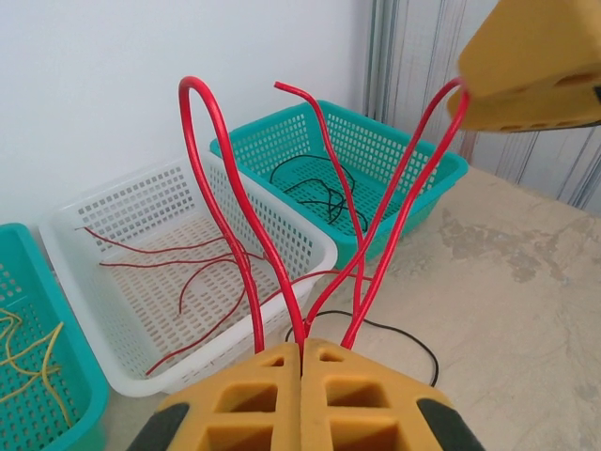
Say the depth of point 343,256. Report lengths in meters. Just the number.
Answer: 0.469
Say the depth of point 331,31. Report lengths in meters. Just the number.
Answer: 0.781
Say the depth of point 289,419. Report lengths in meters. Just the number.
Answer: 0.060
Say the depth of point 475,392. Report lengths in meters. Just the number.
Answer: 0.392
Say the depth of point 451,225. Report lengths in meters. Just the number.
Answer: 0.591
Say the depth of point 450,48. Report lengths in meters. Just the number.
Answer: 0.710
